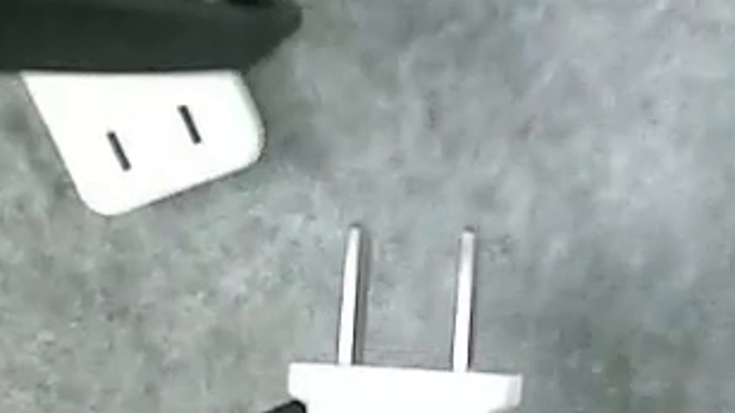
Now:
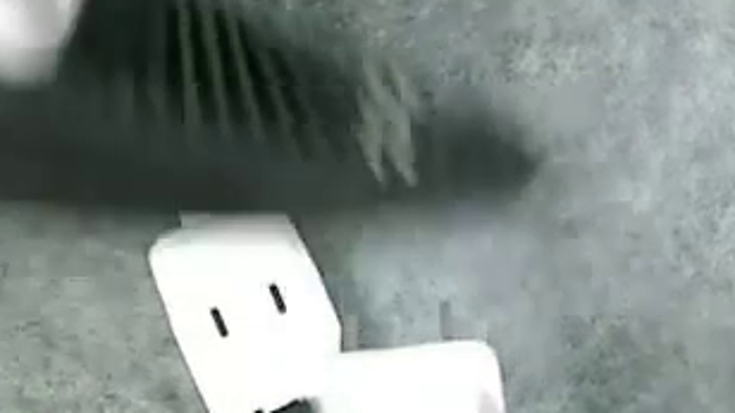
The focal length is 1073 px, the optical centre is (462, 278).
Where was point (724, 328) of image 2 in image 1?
[703, 84]
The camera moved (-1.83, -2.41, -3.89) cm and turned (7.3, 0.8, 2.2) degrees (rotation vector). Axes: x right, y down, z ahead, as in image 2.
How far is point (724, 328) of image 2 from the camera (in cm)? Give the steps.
In image 1: (703, 84)
Lens distortion: small
With the camera's turn undone = (703, 84) rotated by (-7.3, -0.8, -2.2) degrees = (679, 214)
Shift in y = 214 - 328 = -114 px
Pixels from centre = 214 - 278 = -64 px
Depth = (focal length * move down - pixels from centre * move ahead) / shift = (1073 * (-2.41) - (-64) * (-3.89)) / (-114) = (-2585.93 - 248.96) / (-114) = -2834.89 / (-114) = 24.9 cm
